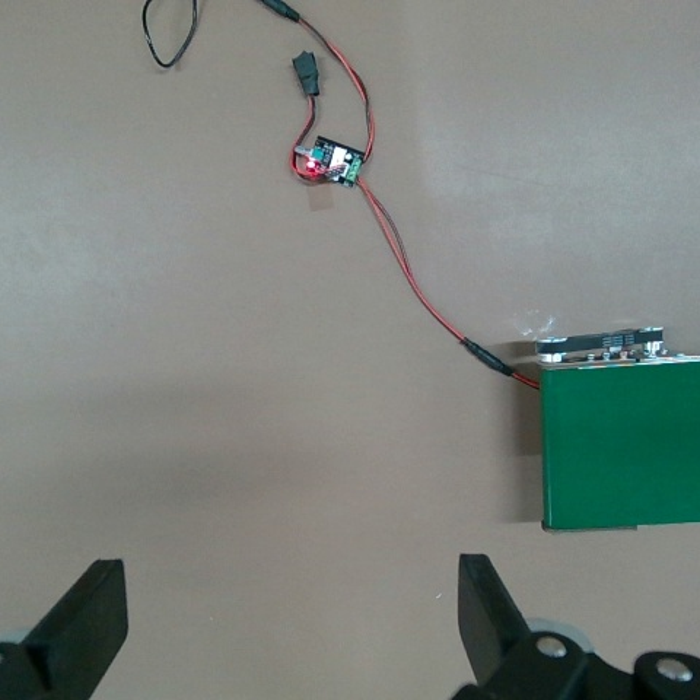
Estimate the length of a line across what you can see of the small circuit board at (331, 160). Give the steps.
Real span ≈ 6.2 cm
Opposite edges: (299, 147), (358, 171)
Span in pixels = √((358 - 299)² + (171 - 147)²) = 64 px
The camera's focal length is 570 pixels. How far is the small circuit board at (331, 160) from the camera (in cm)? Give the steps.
Depth = focal length · real span / span in pixels = 570 · 6.2 / 64 = 55.2 cm
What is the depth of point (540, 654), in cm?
10.2
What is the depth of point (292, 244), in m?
0.56
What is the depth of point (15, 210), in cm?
57.5
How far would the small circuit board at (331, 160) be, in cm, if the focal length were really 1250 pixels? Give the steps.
Depth = focal length · real span / span in pixels = 1250 · 6.2 / 64 = 121.1 cm
